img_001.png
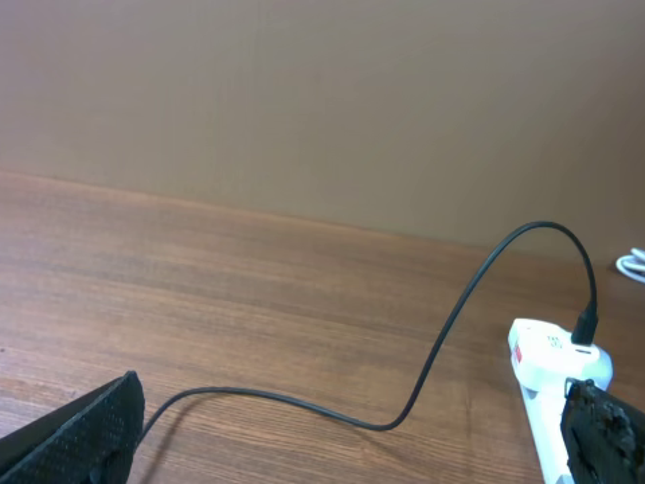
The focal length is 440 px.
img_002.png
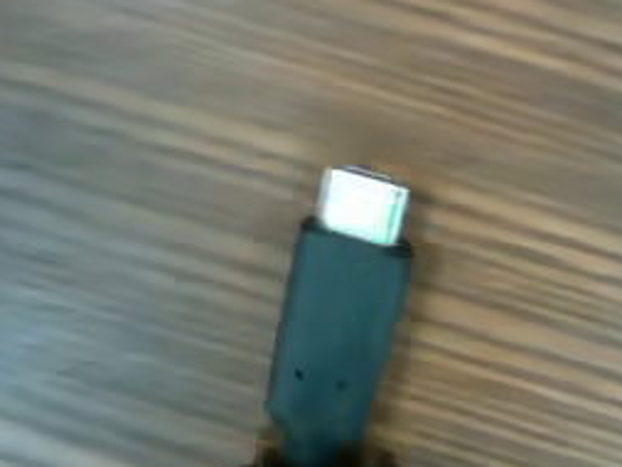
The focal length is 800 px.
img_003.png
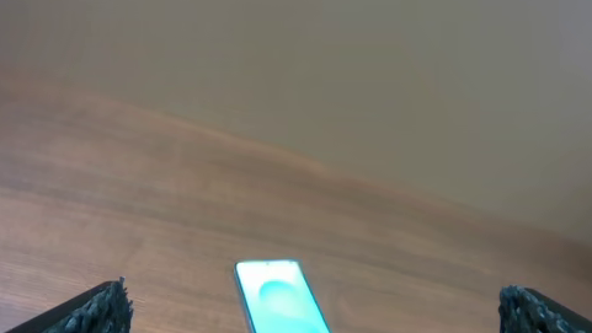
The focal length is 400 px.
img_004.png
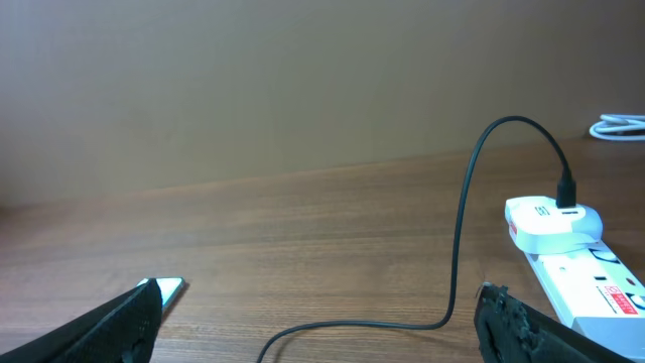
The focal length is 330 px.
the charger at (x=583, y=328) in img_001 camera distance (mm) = 319
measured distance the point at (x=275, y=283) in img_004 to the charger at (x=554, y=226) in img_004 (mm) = 284
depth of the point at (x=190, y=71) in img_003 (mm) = 588
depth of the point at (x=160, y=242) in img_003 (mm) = 391
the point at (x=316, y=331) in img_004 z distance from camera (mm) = 305
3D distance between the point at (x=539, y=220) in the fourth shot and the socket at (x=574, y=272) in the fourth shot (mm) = 50
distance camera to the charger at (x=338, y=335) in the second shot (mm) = 87
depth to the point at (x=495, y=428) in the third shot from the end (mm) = 93
